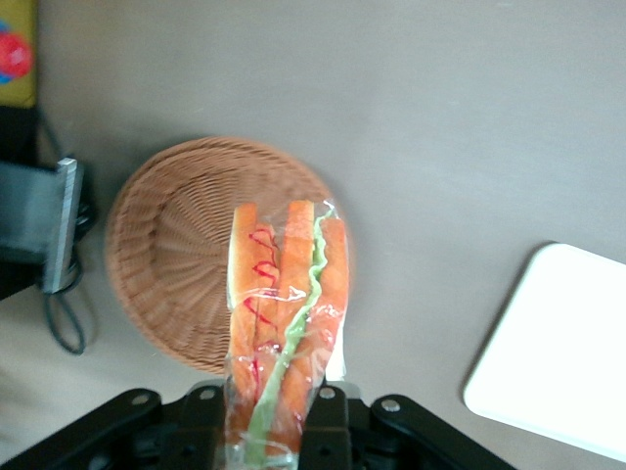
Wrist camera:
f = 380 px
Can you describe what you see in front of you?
My black gripper is at the bottom of the view, with a clear-wrapped item that looks like a sandwich, orange with a green frill, between its jaws. Behind it a round woven basket sits on a plain grey surface. A white rounded-corner object is on the right, and a cable, a metallic piece and part of a yellow box with a red button are on the left.
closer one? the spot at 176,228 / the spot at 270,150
the spot at 270,150
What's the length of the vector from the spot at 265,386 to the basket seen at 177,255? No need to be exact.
16 in
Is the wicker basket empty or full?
The wicker basket looks empty.
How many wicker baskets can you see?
I can see one wicker basket.
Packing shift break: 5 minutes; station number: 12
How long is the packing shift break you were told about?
5 minutes
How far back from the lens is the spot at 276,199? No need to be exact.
18 in
